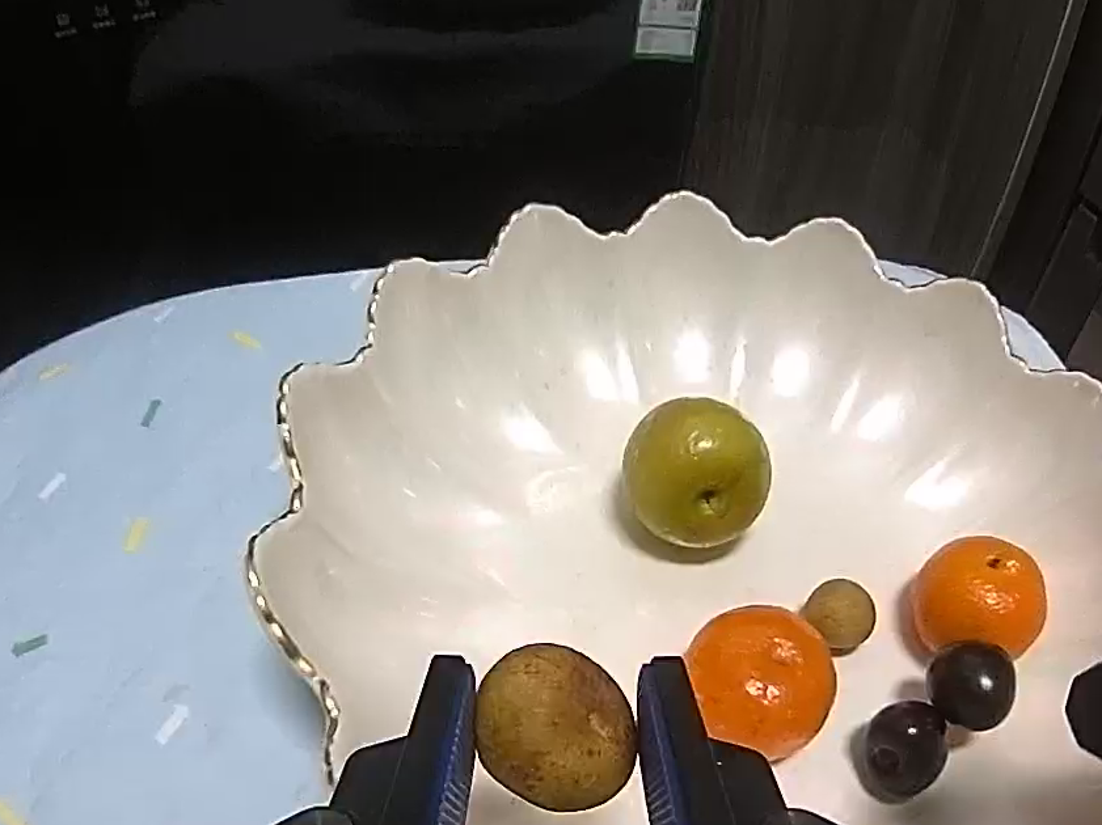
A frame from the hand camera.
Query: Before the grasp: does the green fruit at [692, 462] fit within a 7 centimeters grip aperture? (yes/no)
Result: Yes.
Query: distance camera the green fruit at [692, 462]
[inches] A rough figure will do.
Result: 10 inches.
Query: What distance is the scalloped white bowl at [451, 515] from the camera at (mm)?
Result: 262 millimeters.
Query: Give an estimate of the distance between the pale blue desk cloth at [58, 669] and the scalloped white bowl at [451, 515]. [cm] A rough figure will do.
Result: 14 centimeters.
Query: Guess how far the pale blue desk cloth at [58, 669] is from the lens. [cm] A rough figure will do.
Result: 22 centimeters.
